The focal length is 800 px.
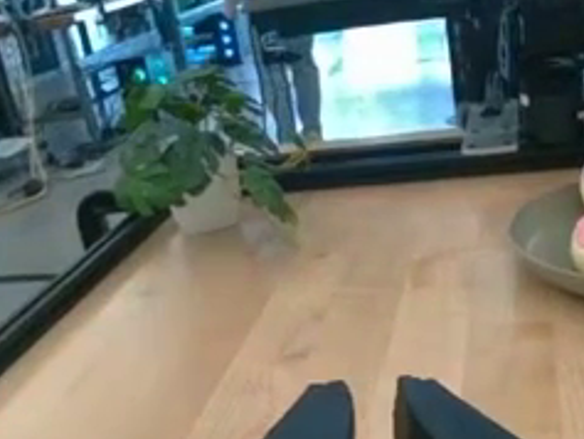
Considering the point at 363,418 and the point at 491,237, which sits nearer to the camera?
the point at 363,418

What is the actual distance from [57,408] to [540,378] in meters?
0.269

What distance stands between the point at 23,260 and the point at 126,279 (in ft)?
8.523

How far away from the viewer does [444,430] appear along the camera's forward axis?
85 millimetres

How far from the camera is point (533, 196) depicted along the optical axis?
0.643 m

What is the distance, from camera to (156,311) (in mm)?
561

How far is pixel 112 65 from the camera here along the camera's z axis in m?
4.261

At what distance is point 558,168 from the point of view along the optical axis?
70.1cm

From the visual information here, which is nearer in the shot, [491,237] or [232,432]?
[232,432]

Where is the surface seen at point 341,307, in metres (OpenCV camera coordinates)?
(0.032, 0.057, 0.518)

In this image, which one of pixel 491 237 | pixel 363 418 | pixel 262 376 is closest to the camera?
pixel 363 418

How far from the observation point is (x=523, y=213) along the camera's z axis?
56.9cm

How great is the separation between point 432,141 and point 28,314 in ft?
1.375

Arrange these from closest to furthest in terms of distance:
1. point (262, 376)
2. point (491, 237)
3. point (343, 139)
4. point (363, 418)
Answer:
point (363, 418)
point (262, 376)
point (491, 237)
point (343, 139)

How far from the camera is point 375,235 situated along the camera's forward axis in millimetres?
628

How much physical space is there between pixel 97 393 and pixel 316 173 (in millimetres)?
356

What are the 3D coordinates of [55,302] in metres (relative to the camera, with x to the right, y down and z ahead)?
(-0.173, 0.061, 0.582)

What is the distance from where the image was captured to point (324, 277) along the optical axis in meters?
0.567

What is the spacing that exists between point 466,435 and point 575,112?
67.1 cm

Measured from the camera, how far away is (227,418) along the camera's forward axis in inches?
16.39

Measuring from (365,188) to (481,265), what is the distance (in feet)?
0.719

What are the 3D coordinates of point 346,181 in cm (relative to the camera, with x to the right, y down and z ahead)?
(5.1, -3.5, 75.5)
